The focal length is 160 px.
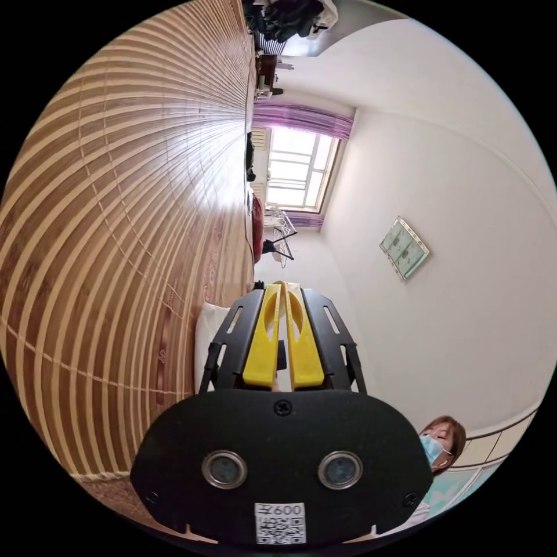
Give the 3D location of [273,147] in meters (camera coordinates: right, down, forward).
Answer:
(-0.179, -3.489, 3.386)

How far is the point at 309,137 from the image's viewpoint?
10.576 ft

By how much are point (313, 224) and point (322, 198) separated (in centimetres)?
87.4

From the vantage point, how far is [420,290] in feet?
6.76

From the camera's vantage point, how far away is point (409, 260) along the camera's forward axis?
217.4 cm

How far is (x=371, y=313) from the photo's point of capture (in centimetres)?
319.3

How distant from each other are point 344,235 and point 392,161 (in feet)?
7.18

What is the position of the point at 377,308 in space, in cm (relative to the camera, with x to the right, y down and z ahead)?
(200.6, 51.9, 302.7)

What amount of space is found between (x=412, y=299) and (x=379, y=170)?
8.515 ft

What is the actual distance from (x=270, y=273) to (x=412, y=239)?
10.568ft

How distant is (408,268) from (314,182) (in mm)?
3591

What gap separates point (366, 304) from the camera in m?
3.34

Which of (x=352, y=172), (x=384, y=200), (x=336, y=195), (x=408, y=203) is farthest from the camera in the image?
(x=336, y=195)

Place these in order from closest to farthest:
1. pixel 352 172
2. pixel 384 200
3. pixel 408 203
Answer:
1. pixel 408 203
2. pixel 384 200
3. pixel 352 172

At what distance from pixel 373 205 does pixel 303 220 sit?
238.6 cm

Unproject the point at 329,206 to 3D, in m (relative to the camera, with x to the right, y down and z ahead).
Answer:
(1.498, -2.315, 4.545)

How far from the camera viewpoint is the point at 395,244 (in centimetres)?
242.9

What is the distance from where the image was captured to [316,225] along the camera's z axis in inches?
199.95

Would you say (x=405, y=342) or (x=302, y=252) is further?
(x=302, y=252)

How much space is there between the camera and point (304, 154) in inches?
141.70

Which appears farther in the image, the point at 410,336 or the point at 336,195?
the point at 336,195

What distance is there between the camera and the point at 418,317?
208.0cm

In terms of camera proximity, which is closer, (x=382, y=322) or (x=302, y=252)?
(x=382, y=322)
